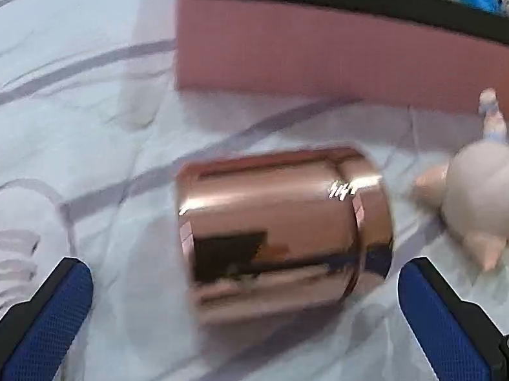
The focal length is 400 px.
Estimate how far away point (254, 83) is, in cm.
15.8
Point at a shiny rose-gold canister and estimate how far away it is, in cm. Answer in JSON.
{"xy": [284, 236], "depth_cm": 8.9}
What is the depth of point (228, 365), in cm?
10.3
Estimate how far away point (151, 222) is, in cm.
12.4
